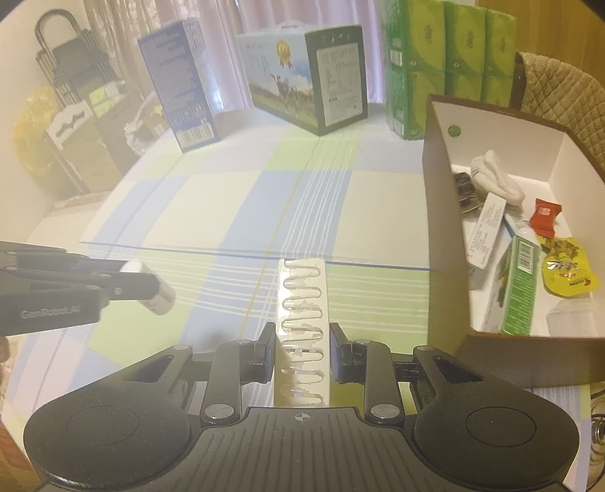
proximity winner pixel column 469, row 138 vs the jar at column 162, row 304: The jar at column 162, row 304
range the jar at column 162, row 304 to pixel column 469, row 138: 44 cm
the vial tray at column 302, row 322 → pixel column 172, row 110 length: 53 cm
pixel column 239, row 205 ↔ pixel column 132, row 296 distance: 26 cm
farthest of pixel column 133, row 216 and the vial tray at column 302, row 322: Pixel column 133, row 216
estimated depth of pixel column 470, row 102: 30 cm
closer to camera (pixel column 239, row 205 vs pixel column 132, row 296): Pixel column 132, row 296
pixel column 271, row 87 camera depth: 51 cm
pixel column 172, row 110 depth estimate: 47 cm
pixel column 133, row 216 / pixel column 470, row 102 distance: 58 cm
